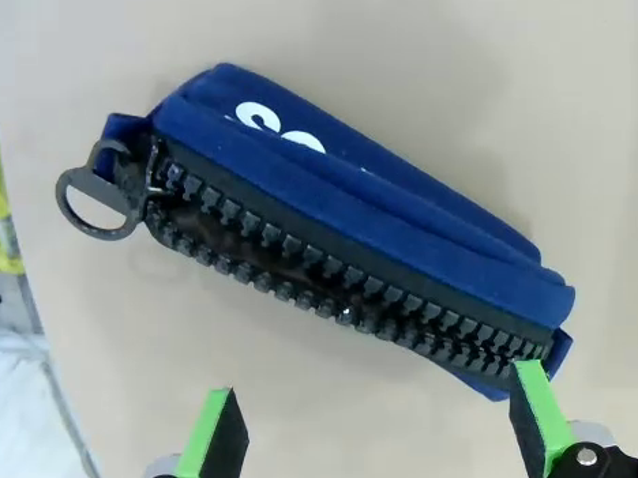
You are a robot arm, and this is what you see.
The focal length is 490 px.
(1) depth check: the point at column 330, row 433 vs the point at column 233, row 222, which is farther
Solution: point at column 330, row 433
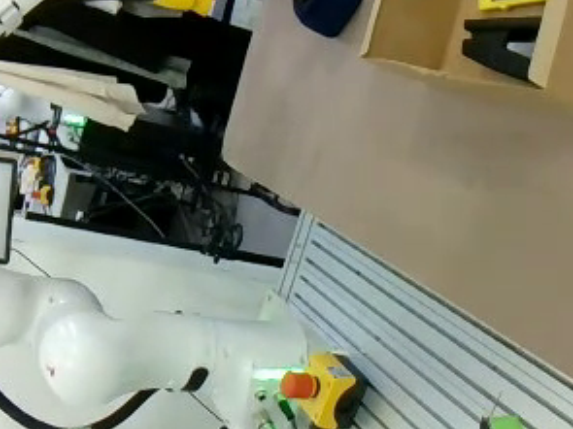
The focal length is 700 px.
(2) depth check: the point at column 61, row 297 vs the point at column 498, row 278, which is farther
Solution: point at column 61, row 297
